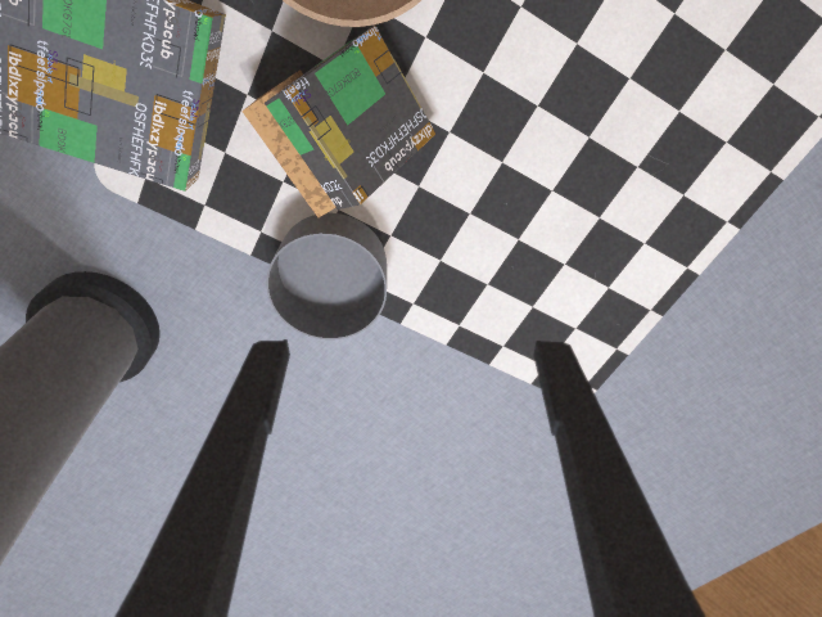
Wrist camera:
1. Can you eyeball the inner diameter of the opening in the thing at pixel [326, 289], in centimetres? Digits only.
8
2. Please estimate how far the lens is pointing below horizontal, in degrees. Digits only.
60
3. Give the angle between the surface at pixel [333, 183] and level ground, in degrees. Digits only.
44
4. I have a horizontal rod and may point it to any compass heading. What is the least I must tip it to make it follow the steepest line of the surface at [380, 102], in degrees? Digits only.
46
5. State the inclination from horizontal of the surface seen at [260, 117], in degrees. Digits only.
0
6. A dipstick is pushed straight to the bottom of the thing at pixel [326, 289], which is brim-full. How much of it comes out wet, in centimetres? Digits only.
3
